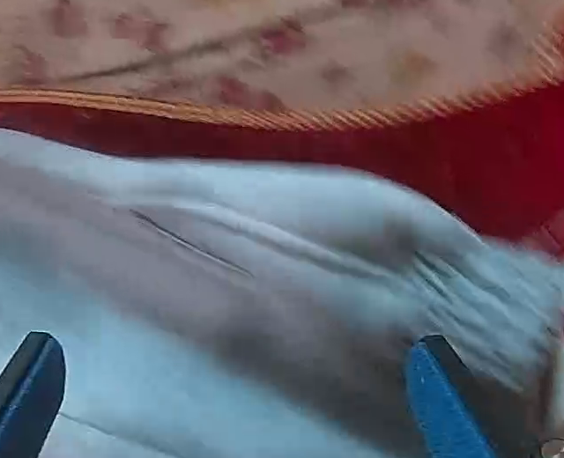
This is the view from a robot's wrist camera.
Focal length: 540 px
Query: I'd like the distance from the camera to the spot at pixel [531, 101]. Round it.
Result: ~0.29 meters
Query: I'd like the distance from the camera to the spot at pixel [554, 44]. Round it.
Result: ~0.29 meters
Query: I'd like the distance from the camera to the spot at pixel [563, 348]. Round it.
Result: ~0.22 meters
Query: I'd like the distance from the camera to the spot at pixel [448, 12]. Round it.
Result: ~0.32 meters
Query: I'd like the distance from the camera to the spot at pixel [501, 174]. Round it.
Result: ~0.29 meters
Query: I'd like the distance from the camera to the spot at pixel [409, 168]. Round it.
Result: ~0.33 meters
